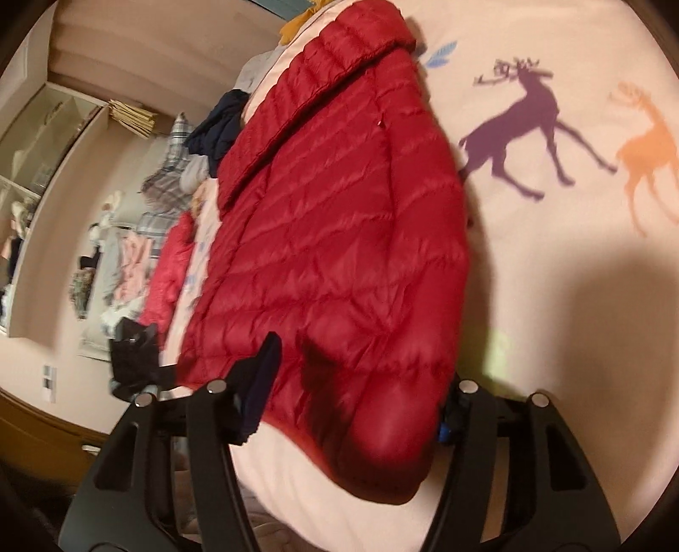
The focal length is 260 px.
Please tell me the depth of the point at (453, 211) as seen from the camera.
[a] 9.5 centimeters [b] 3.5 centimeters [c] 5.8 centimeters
[a]
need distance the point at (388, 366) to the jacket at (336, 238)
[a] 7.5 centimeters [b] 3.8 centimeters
[a]
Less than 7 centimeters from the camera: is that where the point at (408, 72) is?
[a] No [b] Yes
[a]
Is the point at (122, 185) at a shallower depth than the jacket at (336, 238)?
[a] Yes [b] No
[b]
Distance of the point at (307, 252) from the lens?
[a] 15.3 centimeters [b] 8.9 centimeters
[a]
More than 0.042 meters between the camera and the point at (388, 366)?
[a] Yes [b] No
[a]
